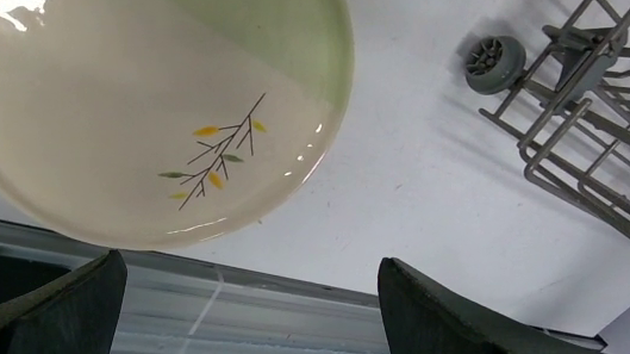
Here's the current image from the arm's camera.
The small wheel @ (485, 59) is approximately 33 mm in width.
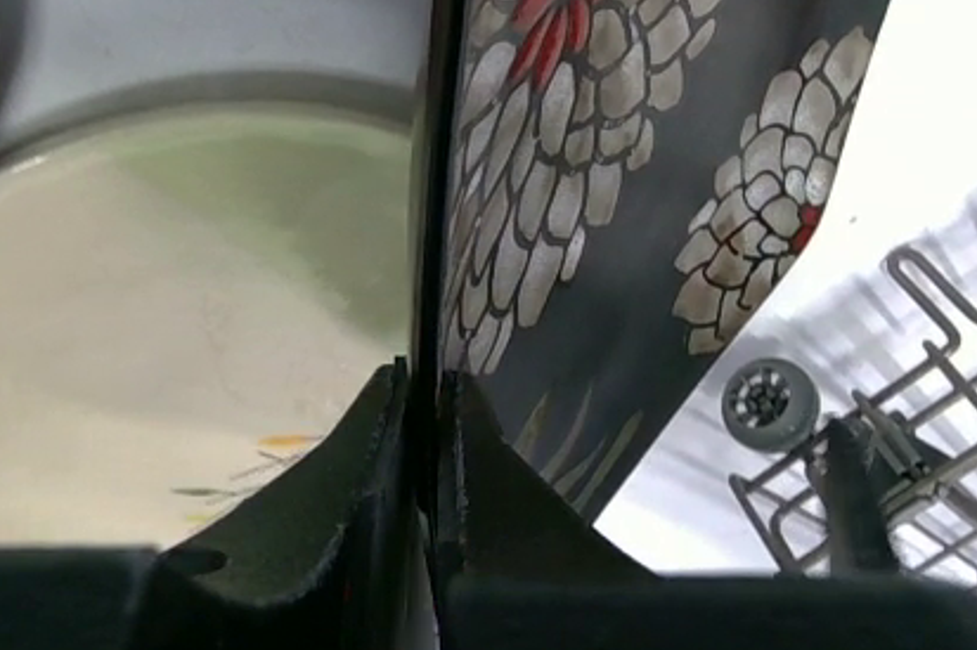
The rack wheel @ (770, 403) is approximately 35 mm in width.
